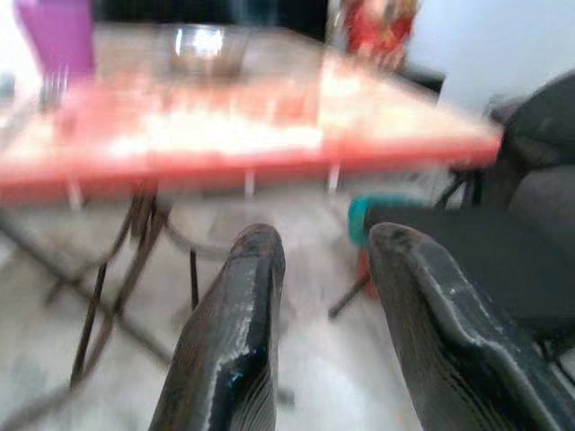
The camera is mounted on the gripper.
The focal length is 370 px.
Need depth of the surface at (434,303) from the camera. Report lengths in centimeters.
6.2cm.
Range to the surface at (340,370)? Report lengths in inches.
37.1in.
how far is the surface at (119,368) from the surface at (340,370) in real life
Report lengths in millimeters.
568mm.
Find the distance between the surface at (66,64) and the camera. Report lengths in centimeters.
40.1cm.
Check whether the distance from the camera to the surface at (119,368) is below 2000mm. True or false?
True.
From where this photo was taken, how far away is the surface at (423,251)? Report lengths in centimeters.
7.3cm.
